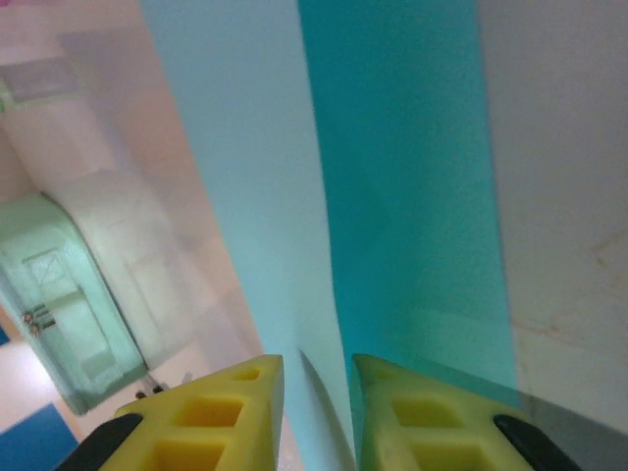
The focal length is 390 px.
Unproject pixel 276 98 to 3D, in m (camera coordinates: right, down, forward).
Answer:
(-0.008, -0.031, 0.086)

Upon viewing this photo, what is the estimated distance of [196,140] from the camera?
0.124m

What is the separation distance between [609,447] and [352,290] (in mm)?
55

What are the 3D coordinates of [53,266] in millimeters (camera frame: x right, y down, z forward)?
(-275, 33, 406)

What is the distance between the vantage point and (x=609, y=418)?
61mm

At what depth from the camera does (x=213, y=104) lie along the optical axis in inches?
4.21

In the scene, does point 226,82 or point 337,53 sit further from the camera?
point 226,82

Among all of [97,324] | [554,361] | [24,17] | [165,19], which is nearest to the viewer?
[554,361]

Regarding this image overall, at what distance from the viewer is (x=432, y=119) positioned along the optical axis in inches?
2.43

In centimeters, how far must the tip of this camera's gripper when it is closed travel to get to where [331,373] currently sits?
2.8

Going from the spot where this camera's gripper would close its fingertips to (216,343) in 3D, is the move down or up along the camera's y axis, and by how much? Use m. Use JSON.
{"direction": "down", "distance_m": 0.027}

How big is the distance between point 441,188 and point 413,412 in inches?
1.66

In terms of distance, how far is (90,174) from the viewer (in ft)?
0.868

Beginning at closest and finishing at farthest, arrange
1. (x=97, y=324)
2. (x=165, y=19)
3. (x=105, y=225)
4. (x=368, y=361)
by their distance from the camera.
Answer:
(x=368, y=361) → (x=165, y=19) → (x=105, y=225) → (x=97, y=324)

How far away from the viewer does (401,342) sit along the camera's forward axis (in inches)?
3.62

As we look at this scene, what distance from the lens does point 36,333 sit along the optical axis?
0.402 meters

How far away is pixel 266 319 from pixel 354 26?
0.106 metres

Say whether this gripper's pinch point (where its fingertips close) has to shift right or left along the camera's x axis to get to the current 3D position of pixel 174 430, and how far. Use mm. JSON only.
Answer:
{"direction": "left", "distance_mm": 23}

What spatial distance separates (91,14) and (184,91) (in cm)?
6.5

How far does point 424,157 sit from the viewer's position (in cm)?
6.6

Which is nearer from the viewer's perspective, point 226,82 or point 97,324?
point 226,82

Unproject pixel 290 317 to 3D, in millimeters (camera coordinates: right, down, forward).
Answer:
(-7, 27, 126)

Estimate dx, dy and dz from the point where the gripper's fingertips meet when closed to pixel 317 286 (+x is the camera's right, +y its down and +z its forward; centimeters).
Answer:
(0.0, -2.0, 1.1)

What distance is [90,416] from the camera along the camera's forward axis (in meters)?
0.660

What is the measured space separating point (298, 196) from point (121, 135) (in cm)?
12.8

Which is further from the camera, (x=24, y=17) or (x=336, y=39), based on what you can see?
(x=24, y=17)

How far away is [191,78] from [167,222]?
92mm
